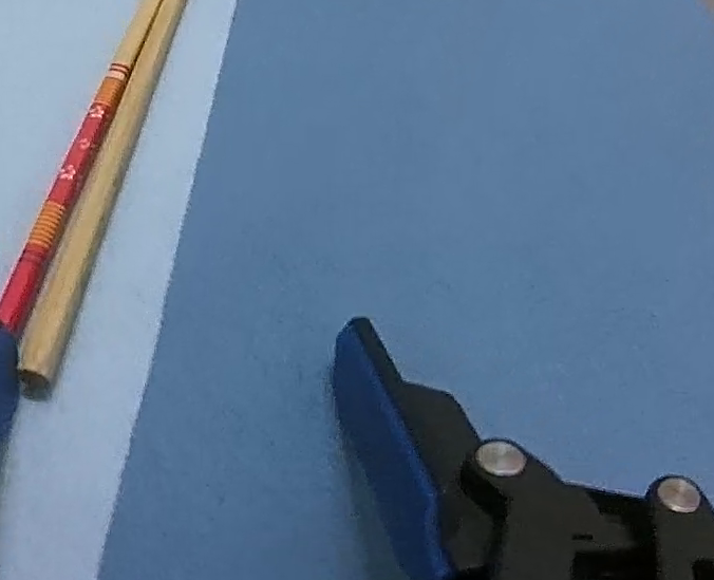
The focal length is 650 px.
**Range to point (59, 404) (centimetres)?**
Roughly 11.3 cm.

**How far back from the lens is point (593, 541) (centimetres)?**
Estimated at 8.1 cm.

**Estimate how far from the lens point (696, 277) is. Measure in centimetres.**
Maybe 17.4 cm.

